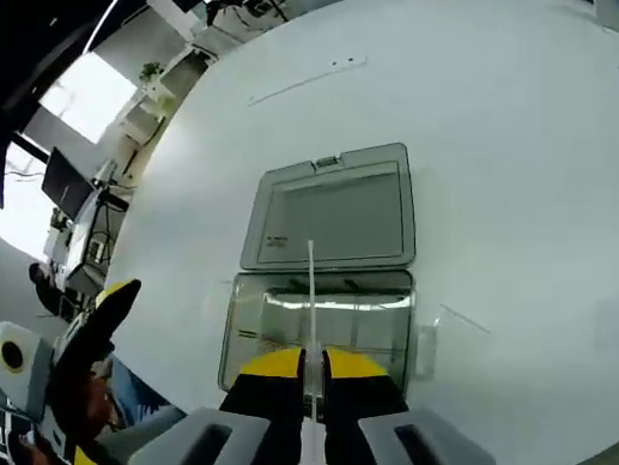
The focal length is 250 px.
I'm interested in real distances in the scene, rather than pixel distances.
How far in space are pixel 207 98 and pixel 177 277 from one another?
60.8 centimetres

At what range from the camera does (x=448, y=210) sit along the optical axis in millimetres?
208

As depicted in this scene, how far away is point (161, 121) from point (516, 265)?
16.070 ft

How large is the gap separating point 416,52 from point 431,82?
0.10 metres

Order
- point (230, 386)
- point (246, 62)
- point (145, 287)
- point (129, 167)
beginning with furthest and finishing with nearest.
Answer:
point (129, 167) > point (246, 62) > point (145, 287) > point (230, 386)

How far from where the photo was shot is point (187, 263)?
0.36 meters

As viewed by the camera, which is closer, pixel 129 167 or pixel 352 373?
pixel 352 373

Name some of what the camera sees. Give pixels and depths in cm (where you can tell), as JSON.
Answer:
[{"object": "clear box", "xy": [315, 328]}, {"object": "white bench", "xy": [501, 124], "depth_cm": 20.6}, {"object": "divider", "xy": [313, 305]}]

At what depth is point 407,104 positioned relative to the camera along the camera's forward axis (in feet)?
0.92

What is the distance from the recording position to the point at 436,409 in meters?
0.14

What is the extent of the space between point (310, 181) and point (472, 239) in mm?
172

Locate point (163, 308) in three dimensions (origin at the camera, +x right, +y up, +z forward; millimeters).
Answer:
(-241, -125, 354)

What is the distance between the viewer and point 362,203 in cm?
23.0

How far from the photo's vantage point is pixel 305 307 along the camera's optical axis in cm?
23.6

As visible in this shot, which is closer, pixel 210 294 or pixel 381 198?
pixel 381 198

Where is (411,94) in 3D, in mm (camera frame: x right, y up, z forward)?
(139, 188, 287)

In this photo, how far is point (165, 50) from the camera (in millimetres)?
3776

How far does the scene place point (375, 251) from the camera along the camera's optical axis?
0.20m
